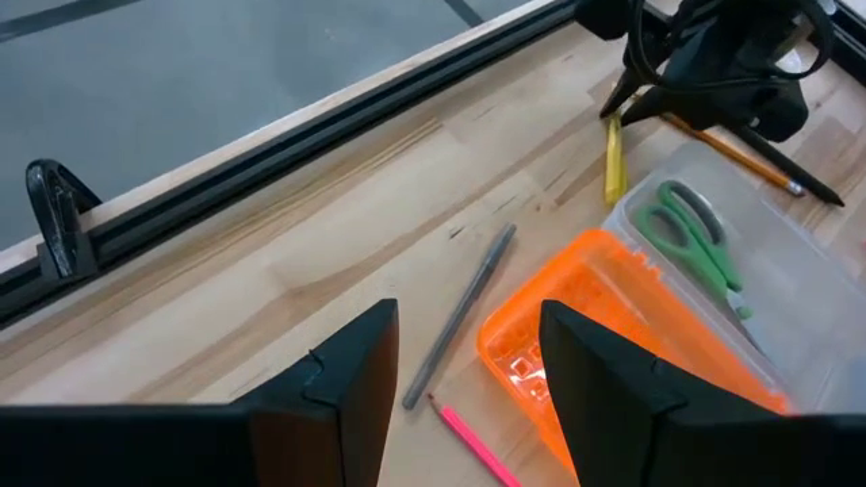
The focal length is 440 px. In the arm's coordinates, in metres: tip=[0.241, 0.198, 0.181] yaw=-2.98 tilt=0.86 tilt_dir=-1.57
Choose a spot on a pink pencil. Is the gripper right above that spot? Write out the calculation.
Pink pencil: pixel (472, 440)
Going straight down, the gripper lands at: (398, 419)
Gap right in the image ≈ 0.047 m
Gap up in the image ≈ -0.012 m
Image right, in the arm's axes = (cos(yaw), sin(yaw)) = (cos(-2.98), sin(-2.98)) = (-0.987, -0.161)
Image up, in the arm's axes = (-sin(yaw), cos(yaw)) = (0.161, -0.987)
Move = gap right × image right + gap up × image up = 0.047 × (-0.987, -0.161) + (-0.012) × (0.161, -0.987) = (-0.048, 0.004) m
New position = tip + move = (0.241, 0.198) + (-0.048, 0.004) = (0.193, 0.202) m
Length of the move = √((-0.048)² + 0.004²) = 0.048 m
Lined up (within 0.02 m)? 0.048 ≥ 0.02, so no
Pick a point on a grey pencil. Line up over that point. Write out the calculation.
Grey pencil: pixel (460, 318)
Going straight down, the gripper lands at: (398, 419)
Gap right in the image ≈ 0.040 m
Gap up in the image ≈ 0.065 m
Image right, in the arm's axes = (cos(yaw), sin(yaw)) = (cos(-2.98), sin(-2.98)) = (-0.987, -0.161)
Image up, in the arm's axes = (-sin(yaw), cos(yaw)) = (0.161, -0.987)
Move = gap right × image right + gap up × image up = 0.040 × (-0.987, -0.161) + 0.065 × (0.161, -0.987) = (-0.029, -0.071) m
New position = tip + move = (0.241, 0.198) + (-0.029, -0.071) = (0.212, 0.127) m
Length of the move = √((-0.029)² + (-0.071)²) = 0.077 m
Lined up before the move (within 0.02 m)? 0.077 ≥ 0.02, so no
